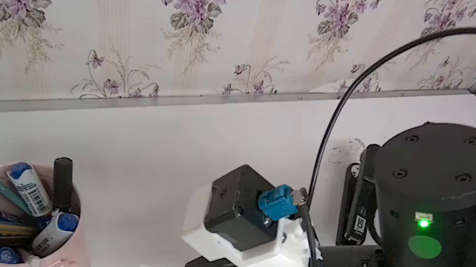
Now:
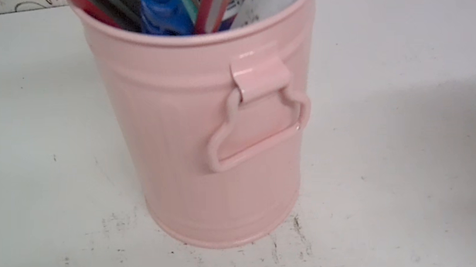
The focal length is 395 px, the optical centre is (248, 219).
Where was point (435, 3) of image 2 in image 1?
[192, 145]
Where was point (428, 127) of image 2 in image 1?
[167, 238]
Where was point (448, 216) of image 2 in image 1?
out of view
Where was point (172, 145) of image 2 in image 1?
out of view
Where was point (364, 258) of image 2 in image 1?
out of view
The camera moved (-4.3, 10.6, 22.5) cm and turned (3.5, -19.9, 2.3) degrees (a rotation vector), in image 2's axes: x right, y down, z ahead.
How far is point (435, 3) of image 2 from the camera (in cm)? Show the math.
Same point in image 1: (192, 145)
Lens distortion: small, but non-square pixels can throw off triangulation
Estimated depth ≈ 33.1 cm
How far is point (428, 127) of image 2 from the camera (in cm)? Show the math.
Same point in image 1: (167, 238)
Lens distortion: small, but non-square pixels can throw off triangulation
Estimated depth ≈ 25.2 cm
